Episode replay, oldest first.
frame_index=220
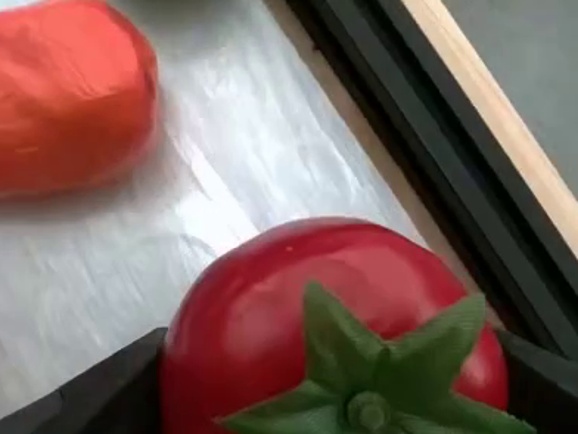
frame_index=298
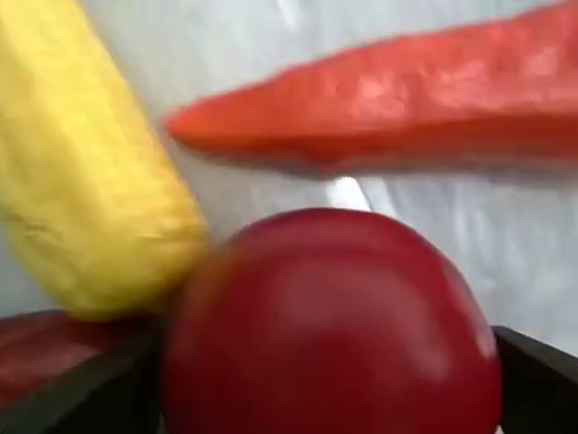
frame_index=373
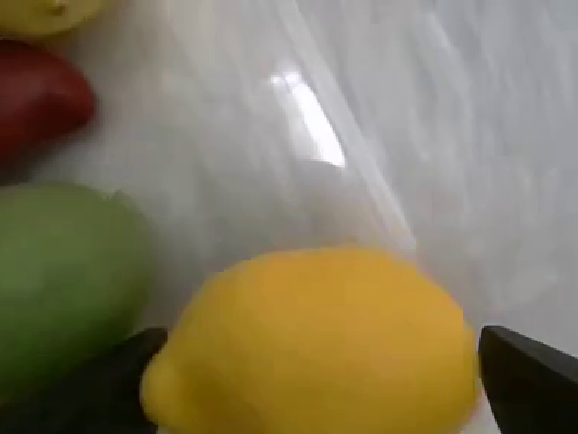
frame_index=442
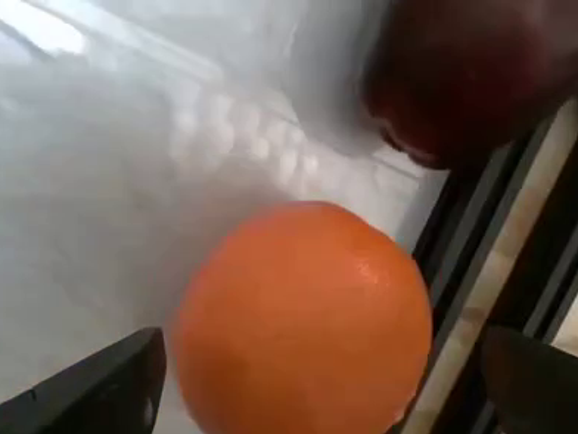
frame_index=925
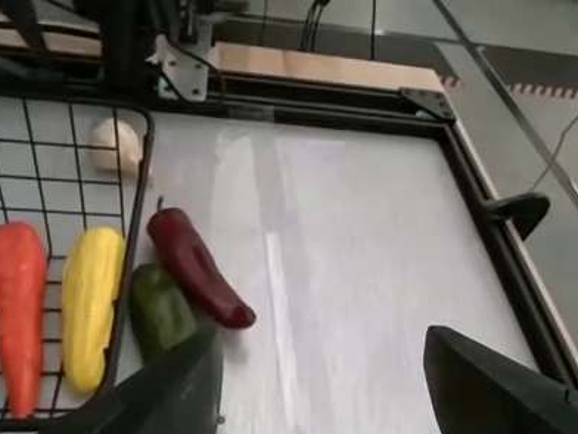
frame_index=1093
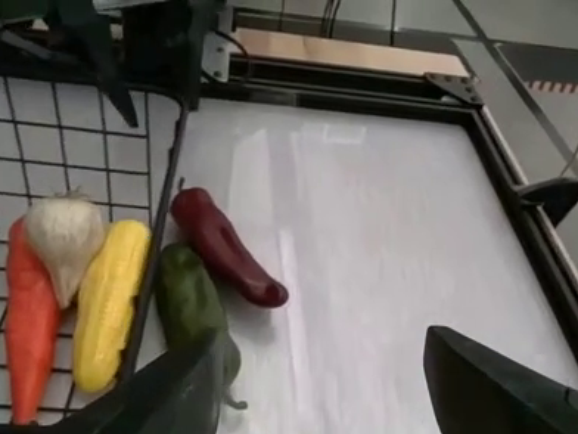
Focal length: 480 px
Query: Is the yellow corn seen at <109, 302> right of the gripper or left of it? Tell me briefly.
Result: Left, that's it.
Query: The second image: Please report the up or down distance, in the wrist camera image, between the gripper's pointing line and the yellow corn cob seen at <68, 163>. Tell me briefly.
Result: Around 0.041 m up, I think.
